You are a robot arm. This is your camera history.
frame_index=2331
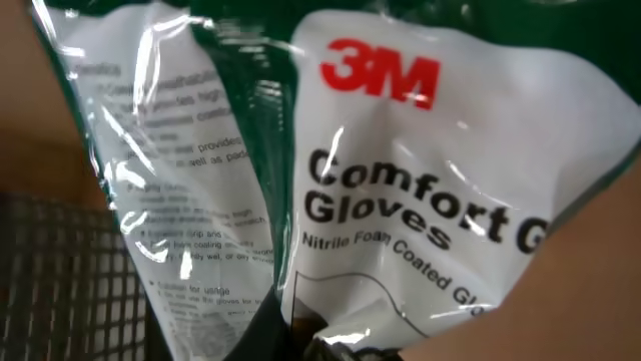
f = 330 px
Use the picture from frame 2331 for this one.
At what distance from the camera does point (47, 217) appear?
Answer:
44.0 centimetres.
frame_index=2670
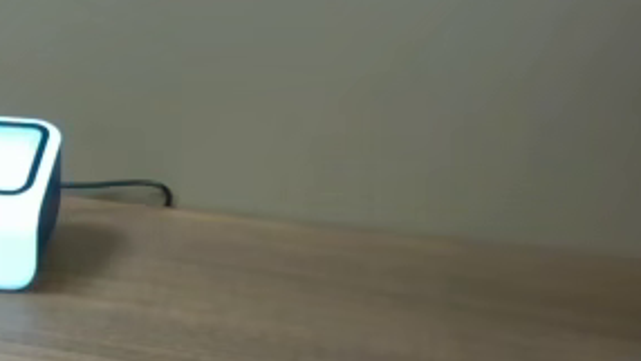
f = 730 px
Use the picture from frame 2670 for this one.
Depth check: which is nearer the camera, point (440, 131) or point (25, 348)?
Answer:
Point (25, 348).
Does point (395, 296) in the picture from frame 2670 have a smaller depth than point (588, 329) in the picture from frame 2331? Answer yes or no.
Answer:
No.
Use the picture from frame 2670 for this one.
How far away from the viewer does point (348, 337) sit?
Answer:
48.1 centimetres.
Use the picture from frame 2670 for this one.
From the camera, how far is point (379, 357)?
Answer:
46.4 centimetres.
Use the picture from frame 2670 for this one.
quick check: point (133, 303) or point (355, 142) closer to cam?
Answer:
Point (133, 303).
